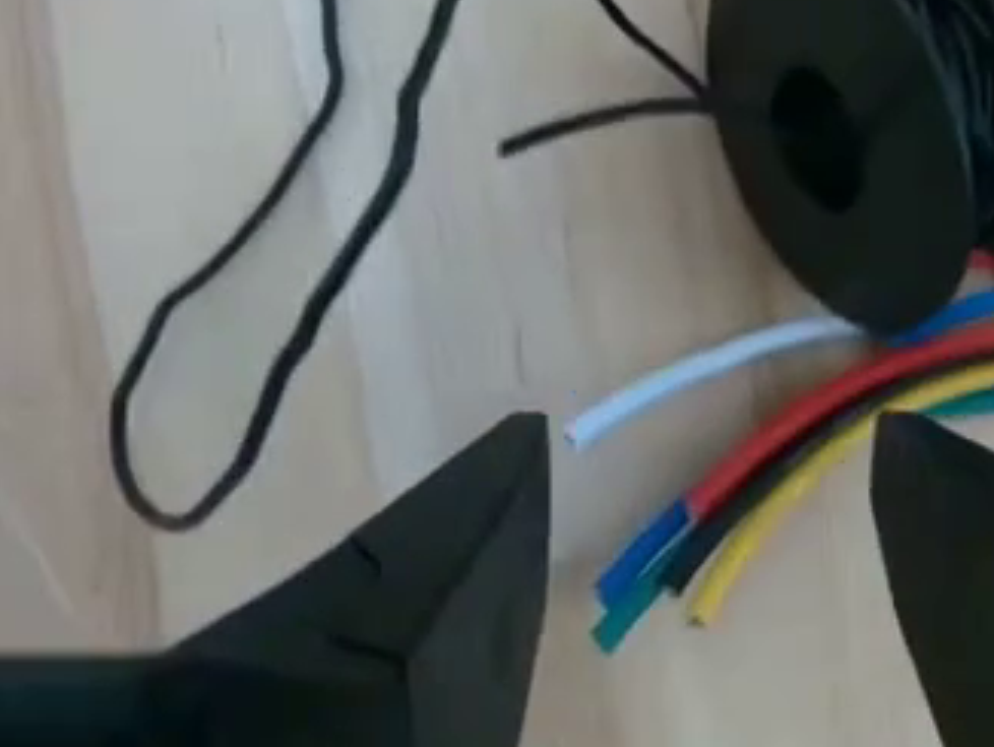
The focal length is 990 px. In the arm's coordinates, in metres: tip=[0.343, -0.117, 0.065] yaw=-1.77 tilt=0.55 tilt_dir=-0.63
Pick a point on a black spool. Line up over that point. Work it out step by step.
Black spool: at (931, 77)
Spot straight below the gripper: (583, 453)
Error right in the image ~ 0.037 m
Error up in the image ~ 0.052 m
Image right, in the arm's axes = (cos(yaw), sin(yaw)) = (cos(-1.77), sin(-1.77)) = (-0.198, -0.980)
Image up, in the arm's axes = (-sin(yaw), cos(yaw)) = (0.980, -0.198)
Move = error right * image right + error up * image up = 0.037 * (-0.198, -0.980) + 0.052 * (0.980, -0.198) = (0.044, -0.047) m
Target = tip + move = (0.343, -0.117) + (0.044, -0.047) = (0.387, -0.164) m
Length of the move = sqrt(0.044**2 + (-0.047)**2) = 0.064 m
Already lined up (within 0.02 m)? 0.064 >= 0.02, so no
